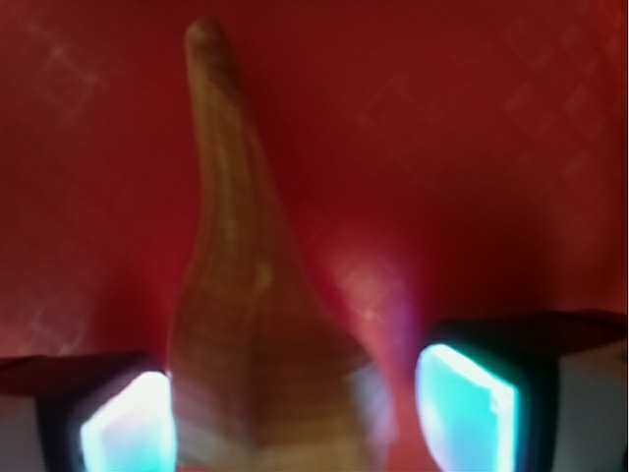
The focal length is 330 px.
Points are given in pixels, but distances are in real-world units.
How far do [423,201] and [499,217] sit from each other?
1.6 centimetres

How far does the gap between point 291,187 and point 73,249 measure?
47mm

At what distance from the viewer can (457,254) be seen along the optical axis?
0.065 meters

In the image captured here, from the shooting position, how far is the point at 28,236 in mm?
63

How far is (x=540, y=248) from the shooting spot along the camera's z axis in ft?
0.212

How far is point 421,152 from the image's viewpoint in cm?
6.0

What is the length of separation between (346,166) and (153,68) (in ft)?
0.127

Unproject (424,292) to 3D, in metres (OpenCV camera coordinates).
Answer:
(0.026, 0.011, 0.067)

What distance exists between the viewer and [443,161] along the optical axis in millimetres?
60

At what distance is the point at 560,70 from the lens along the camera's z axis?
55 mm

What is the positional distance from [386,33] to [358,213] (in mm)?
32

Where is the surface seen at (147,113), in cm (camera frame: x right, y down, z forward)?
(-2.7, -2.3, 5.8)

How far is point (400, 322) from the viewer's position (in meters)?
0.069

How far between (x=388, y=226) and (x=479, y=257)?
0.067 feet

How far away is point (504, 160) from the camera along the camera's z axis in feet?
0.197

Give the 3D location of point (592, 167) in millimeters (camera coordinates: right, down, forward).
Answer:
(59, -15, 60)

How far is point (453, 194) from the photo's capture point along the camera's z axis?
0.203 feet
